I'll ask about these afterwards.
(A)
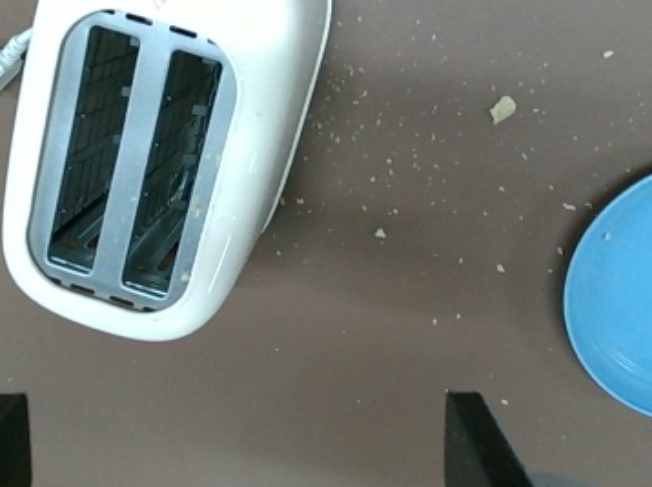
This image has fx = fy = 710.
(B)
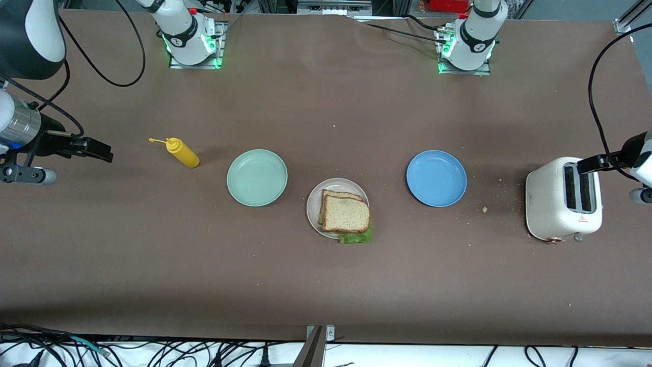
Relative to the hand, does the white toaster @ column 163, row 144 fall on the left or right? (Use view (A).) Looks like left.
